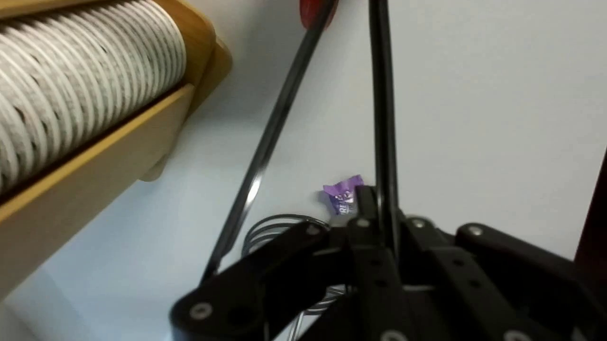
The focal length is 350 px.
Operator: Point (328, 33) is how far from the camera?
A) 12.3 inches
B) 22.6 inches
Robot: A
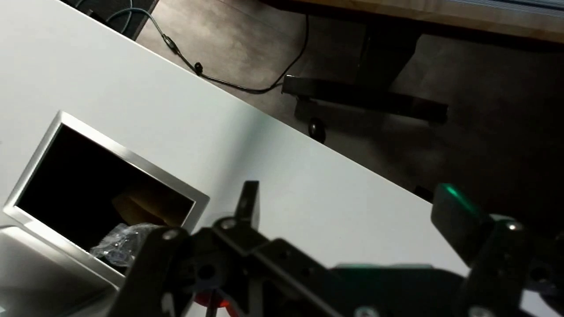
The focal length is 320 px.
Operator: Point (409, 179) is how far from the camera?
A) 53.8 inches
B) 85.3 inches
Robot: A
